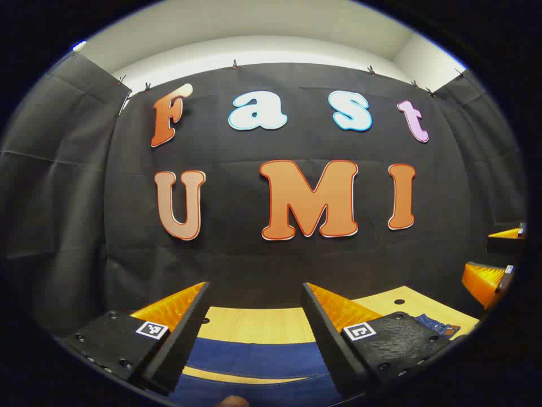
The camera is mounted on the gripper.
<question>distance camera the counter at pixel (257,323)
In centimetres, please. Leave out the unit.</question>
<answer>59.3</answer>
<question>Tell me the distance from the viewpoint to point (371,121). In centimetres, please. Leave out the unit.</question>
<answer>60.2</answer>
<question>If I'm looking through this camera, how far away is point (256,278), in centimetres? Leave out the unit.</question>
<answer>67.3</answer>
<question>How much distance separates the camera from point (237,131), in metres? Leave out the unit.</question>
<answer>0.645</answer>
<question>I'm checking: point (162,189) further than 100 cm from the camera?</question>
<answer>No.</answer>
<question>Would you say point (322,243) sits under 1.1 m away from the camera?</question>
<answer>Yes.</answer>
